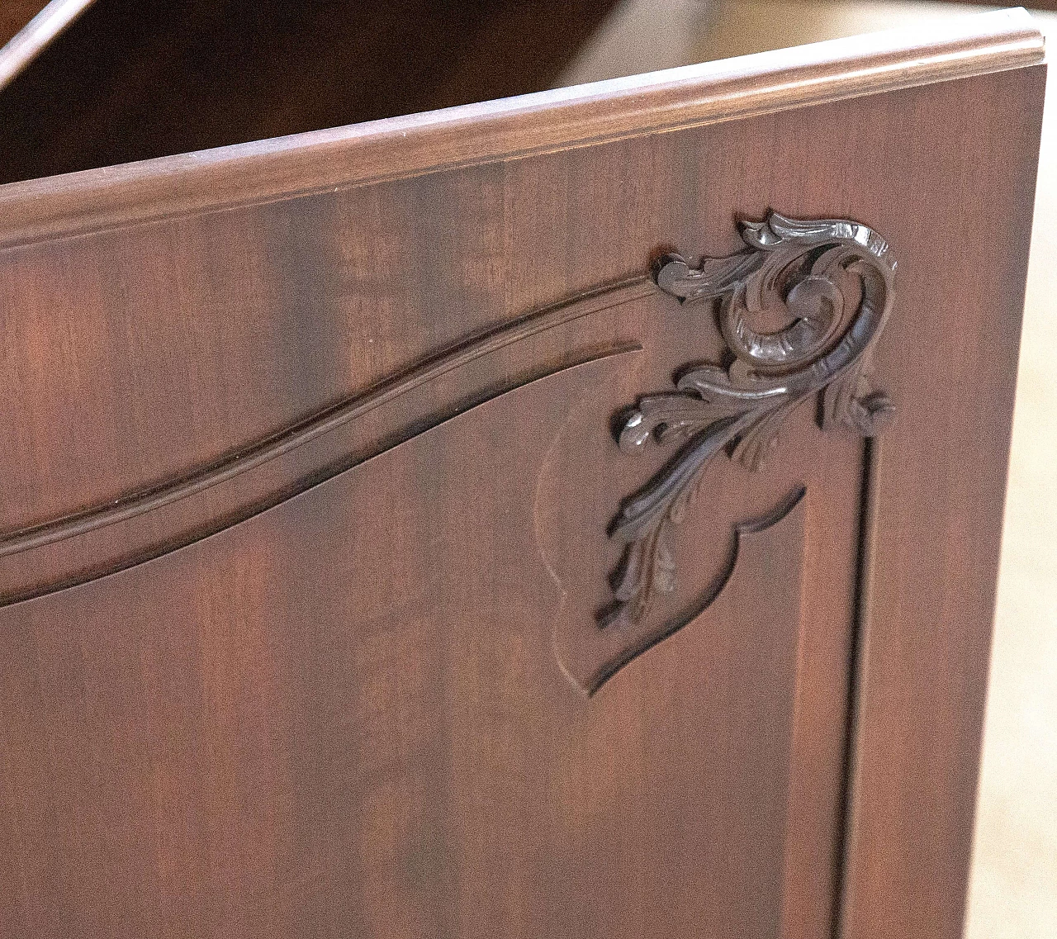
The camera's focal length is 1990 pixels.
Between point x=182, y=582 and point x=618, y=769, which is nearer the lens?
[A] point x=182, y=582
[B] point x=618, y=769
A
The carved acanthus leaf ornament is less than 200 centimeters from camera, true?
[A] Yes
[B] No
A
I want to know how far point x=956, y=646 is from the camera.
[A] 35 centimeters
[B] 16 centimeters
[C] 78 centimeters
C
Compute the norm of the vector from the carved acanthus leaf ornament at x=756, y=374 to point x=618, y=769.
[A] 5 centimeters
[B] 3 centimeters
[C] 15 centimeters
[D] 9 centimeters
C
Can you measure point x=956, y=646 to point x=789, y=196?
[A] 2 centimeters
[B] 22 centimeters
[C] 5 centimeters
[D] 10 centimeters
B
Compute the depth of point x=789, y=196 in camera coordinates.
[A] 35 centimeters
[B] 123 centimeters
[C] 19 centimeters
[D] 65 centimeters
D
